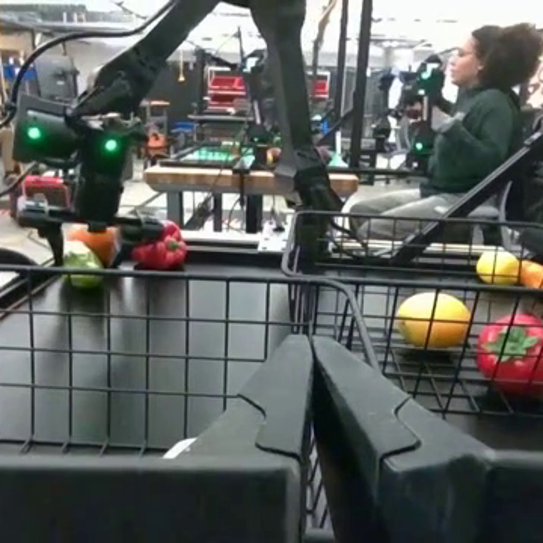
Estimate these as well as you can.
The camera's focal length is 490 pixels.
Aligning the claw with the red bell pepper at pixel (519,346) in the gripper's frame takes 206 millimeters right and 147 millimeters down.
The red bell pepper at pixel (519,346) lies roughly 378 millimeters from the fingertips.
